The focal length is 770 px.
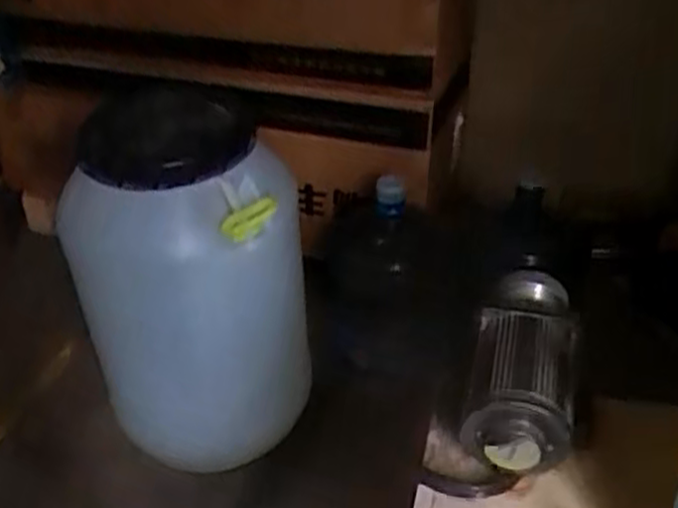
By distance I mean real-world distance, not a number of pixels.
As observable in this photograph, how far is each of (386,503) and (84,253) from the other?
718mm

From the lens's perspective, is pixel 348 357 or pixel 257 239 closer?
pixel 257 239

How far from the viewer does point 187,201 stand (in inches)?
46.96

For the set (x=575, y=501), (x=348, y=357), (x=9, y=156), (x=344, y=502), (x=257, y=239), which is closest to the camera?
(x=575, y=501)

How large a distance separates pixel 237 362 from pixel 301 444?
0.256 m

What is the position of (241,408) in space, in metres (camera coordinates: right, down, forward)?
(-0.188, 0.299, 1.490)

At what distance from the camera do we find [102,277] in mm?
1356

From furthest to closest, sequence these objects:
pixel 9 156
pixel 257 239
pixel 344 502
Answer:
pixel 9 156 > pixel 344 502 > pixel 257 239

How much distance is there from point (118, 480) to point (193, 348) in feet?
1.215

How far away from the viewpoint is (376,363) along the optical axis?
1.586 metres

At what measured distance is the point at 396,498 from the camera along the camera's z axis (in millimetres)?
1426

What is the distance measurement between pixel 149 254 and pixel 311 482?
1.799ft

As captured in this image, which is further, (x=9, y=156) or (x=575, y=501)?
(x=9, y=156)

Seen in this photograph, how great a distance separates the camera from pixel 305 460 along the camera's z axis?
5.110 ft

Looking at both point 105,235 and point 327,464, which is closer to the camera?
point 105,235

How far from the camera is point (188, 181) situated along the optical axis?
3.806ft

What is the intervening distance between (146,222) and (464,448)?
2.479 feet

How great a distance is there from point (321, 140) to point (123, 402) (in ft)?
2.240

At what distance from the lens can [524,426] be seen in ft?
1.890

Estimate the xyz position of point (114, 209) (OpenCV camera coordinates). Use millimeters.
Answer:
(-364, -72, 1247)

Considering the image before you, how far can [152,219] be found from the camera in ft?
4.032

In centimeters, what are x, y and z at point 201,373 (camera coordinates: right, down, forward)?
(-26.0, 22.5, 144.7)

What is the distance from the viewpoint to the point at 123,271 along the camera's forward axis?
4.344 feet
